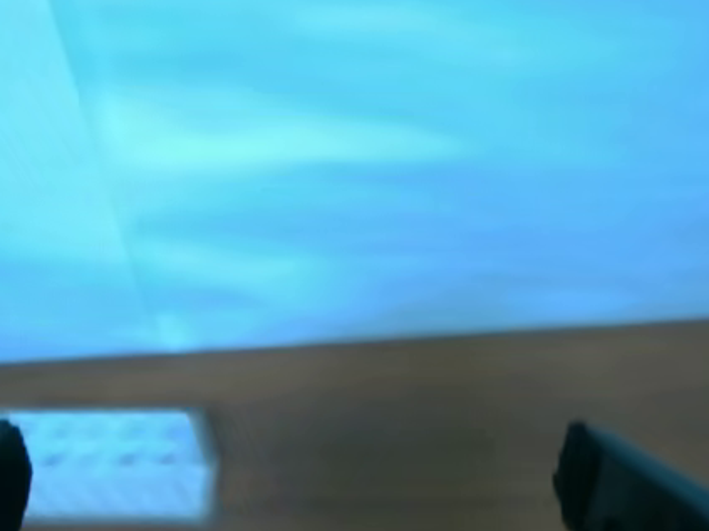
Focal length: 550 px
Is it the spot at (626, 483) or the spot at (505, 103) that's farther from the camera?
the spot at (505, 103)
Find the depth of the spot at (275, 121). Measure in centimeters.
39.2 cm
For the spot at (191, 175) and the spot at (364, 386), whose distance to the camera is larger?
the spot at (364, 386)
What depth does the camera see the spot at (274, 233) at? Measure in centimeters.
46.3 cm
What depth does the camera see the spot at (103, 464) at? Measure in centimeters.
37.0 cm
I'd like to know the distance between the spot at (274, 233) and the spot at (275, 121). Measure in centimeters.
10.5 cm
